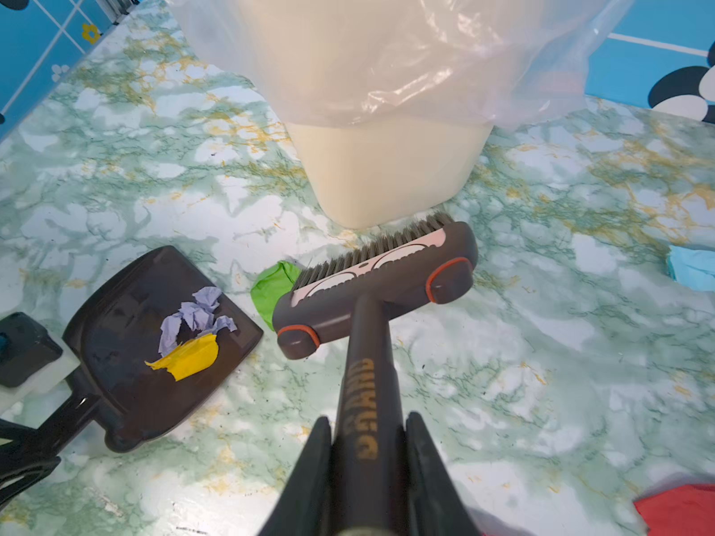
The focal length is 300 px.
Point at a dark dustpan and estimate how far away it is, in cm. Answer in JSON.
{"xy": [160, 334], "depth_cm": 30.6}
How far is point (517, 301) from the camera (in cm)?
30.8
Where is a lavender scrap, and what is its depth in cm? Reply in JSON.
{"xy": [192, 315], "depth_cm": 31.2}
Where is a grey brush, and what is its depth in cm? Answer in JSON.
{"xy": [378, 282], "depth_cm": 15.8}
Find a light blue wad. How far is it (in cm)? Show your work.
Position in the image: (705, 274)
Endpoints: (704, 291), (710, 250)
Apparent size = √((710 − 704)² + (291 − 250)²) = 41 px
True size ≈ 3.9 cm
Distance = focal length × true size / apparent size = 300 × 3.9 / 41 = 28.5 cm
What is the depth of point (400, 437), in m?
0.080
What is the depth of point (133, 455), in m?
0.279
